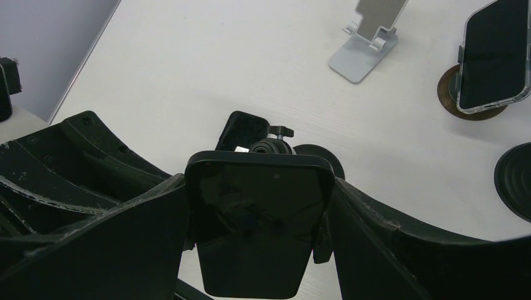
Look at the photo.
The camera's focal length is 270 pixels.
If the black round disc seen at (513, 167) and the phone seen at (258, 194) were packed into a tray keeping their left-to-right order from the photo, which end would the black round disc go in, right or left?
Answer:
right
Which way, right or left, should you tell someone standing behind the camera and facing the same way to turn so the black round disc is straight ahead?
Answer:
right
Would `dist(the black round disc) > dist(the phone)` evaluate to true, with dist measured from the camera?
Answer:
yes
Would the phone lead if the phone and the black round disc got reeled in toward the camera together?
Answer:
yes
